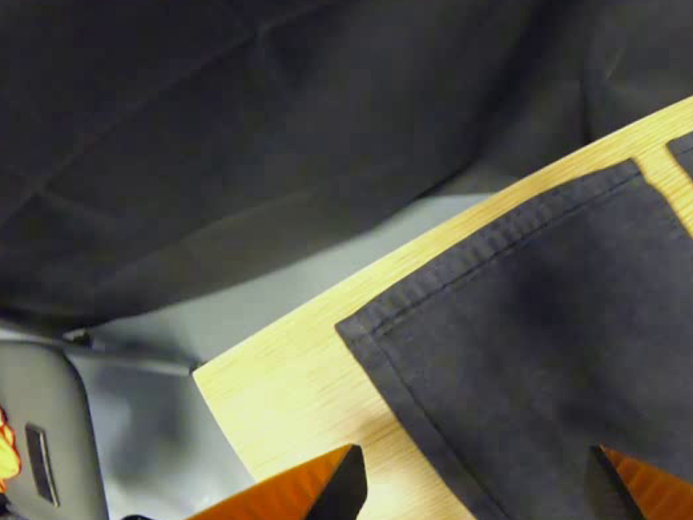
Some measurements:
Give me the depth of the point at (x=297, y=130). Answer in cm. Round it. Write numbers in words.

sixty-four centimetres

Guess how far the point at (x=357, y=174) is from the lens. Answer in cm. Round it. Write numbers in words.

eighty centimetres

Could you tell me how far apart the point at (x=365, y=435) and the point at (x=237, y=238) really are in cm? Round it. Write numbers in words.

seventy-seven centimetres

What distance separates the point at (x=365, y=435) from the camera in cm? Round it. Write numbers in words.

twenty centimetres

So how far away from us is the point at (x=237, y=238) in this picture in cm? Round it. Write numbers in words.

ninety-one centimetres

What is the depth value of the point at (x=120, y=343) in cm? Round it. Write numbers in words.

one hundred twenty-five centimetres

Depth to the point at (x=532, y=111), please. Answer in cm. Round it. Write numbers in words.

seventy-seven centimetres

